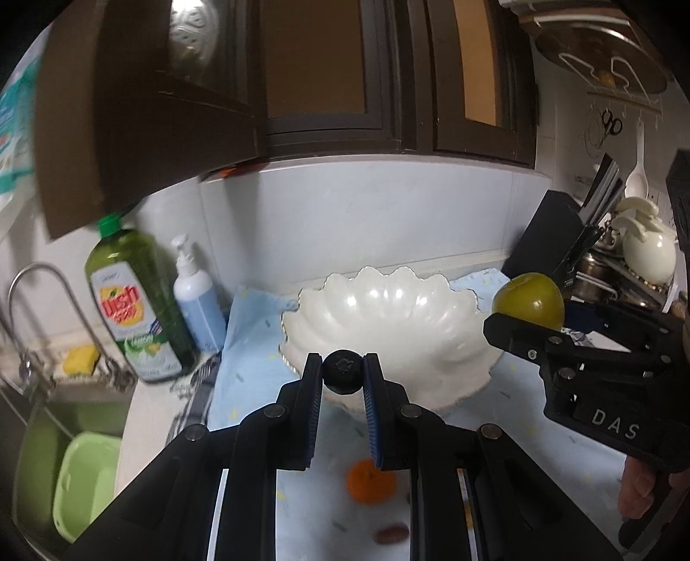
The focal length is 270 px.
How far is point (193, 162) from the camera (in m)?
0.140
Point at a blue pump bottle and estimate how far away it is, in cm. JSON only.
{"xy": [196, 298], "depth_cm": 31.5}
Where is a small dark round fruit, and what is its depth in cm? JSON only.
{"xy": [343, 372], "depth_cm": 11.6}
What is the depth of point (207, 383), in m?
0.310
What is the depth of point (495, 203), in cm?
46.5
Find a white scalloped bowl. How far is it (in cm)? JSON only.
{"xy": [388, 315], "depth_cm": 42.1}
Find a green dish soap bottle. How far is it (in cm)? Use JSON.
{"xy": [134, 307], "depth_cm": 25.0}
